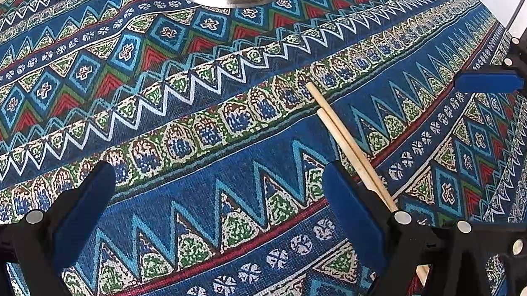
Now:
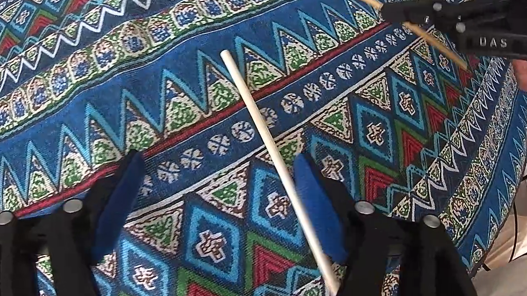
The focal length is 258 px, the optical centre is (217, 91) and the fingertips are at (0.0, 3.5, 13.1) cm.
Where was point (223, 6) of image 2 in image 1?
[277, 106]
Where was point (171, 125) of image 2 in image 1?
[227, 240]
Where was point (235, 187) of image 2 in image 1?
out of view
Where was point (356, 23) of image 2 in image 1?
[404, 115]
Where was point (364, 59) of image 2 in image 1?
[412, 155]
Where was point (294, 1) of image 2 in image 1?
[346, 95]
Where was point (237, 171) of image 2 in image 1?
[294, 282]
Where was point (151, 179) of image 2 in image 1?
[205, 291]
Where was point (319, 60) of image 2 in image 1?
[372, 163]
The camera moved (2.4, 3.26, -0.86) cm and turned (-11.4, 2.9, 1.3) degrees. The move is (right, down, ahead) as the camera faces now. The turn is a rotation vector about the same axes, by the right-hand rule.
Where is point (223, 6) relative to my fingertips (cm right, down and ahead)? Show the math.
Match in image 1: (277, 106)
Lens distortion: small
With the camera's turn undone = (277, 106) rotated by (11.4, -2.9, -1.3) degrees = (264, 53)
Parallax in y = 53 - 6 = 47 px
Pixels from centre = 53 - 91 = -38 px
Depth = (focal length * move down - pixels from centre * move ahead) / parallax = (258 * 3.26 - (-38) * (-0.86)) / 47 = (841.08 - 32.68) / 47 = 808.4 / 47 = 17.2 cm
Right of the camera = (x - centre x) * depth / focal length = (223 - 217) * 17.2 / 258 = 0.4 cm
Down from the camera = (y - centre y) * depth / focal length = (6 - 91) * 17.2 / 258 = -5.7 cm
Offset = (right, down, depth) - fingertips = (0.4, -5.7, 17.2) - (0.0, 3.5, 13.1) = (0.4, -9.2, 4.1) cm
Between the fingers? no
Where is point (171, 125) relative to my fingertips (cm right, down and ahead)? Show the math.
Match in image 1: (227, 240)
Lens distortion: too large to triangulate
Depth ~ 13.1 cm
Right of the camera = (x - centre x) * depth / focal length = (171 - 217) * 13.1 / 258 = -2.3 cm
Down from the camera = (y - centre y) * depth / focal length = (125 - 91) * 13.1 / 258 = 1.7 cm
Offset = (right, down, depth) - fingertips = (-2.3, 1.7, 13.1) - (0.0, 3.5, 13.1) = (-2.3, -1.8, 0.0) cm
Between the fingers? maybe
